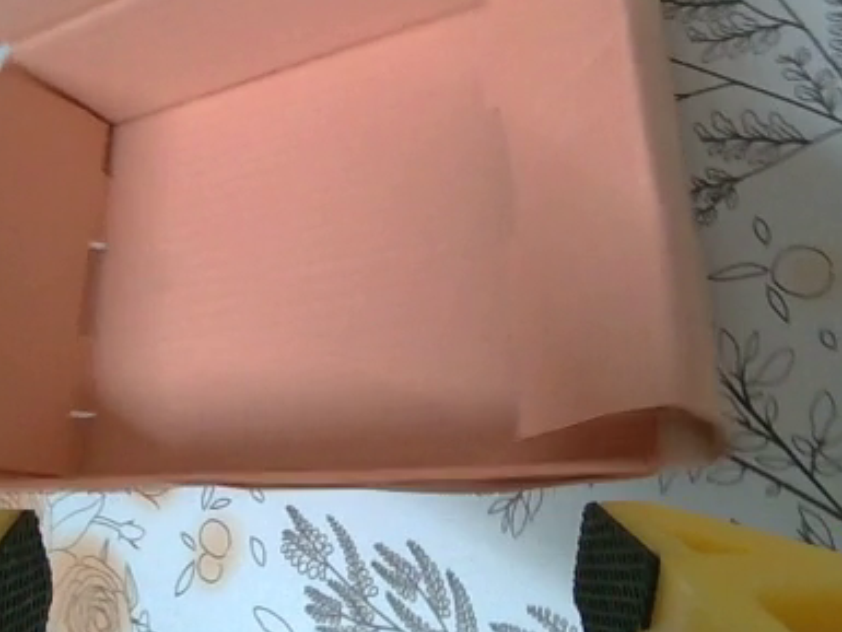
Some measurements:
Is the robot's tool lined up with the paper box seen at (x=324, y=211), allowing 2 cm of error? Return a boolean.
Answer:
True
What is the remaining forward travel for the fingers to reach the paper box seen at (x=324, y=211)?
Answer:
About 107 mm.
